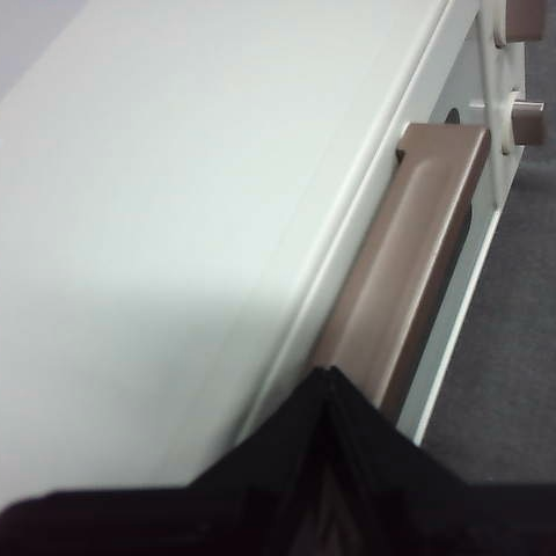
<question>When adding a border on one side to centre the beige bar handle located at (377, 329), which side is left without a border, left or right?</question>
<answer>Left</answer>
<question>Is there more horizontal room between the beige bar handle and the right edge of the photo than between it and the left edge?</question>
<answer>No</answer>
